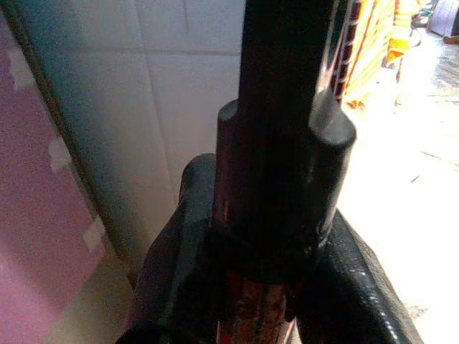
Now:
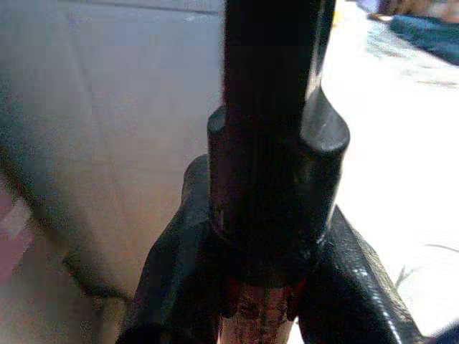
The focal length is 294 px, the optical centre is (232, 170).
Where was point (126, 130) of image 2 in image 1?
[189, 159]
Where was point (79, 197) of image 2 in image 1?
[144, 217]
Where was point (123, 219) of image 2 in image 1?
hidden
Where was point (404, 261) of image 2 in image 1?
out of view
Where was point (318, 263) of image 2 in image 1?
on the gripper
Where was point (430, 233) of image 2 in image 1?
out of view
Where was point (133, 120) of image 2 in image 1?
[196, 150]
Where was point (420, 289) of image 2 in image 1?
out of view
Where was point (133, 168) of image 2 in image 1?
hidden
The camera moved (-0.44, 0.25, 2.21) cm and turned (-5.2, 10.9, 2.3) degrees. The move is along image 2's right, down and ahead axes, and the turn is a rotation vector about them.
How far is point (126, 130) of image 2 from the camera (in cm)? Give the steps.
Match in image 1: (189, 159)
Lens distortion: small
Without the rotation = (189, 159) rotated by (5.2, -10.9, -2.3) degrees = (128, 134)
Shift in y = 134 - 130 = 4 px, too small to triangulate
Depth ≈ 40.8 cm
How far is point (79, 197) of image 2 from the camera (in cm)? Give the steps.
Match in image 1: (144, 217)
Lens distortion: small
Without the rotation = (144, 217) rotated by (5.2, -10.9, -2.3) degrees = (82, 197)
Shift in x = 82 - 79 = 3 px, too small to triangulate
Depth ≈ 51.6 cm
